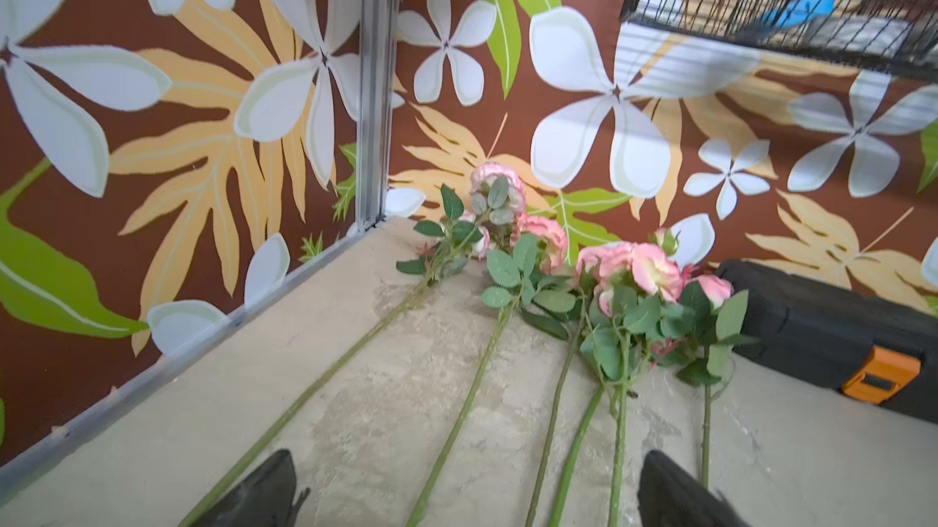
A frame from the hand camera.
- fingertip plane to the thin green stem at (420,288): 27.1 centimetres
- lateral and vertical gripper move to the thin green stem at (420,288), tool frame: 5.2 centimetres left, 9.6 centimetres down
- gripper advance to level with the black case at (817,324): 22.3 centimetres
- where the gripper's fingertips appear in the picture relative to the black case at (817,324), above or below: below
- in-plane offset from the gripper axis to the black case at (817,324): 34.6 centimetres right, 10.8 centimetres down
